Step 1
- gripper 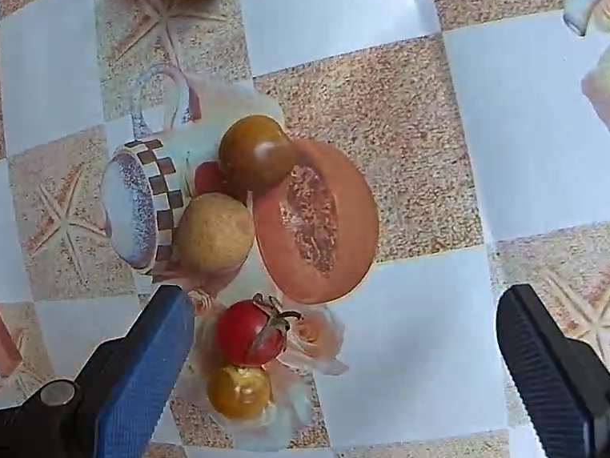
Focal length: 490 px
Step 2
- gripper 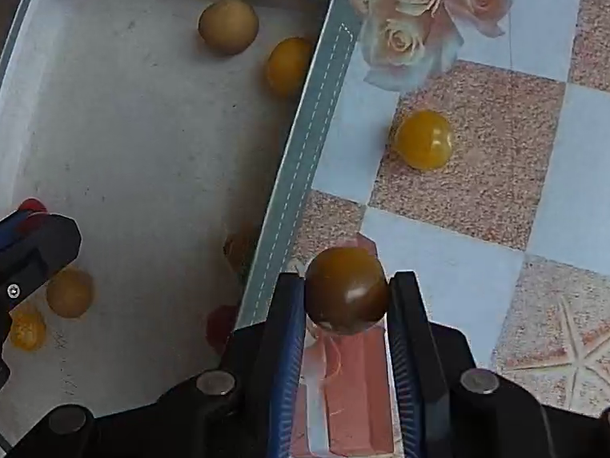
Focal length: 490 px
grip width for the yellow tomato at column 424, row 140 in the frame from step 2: 0.024 metres
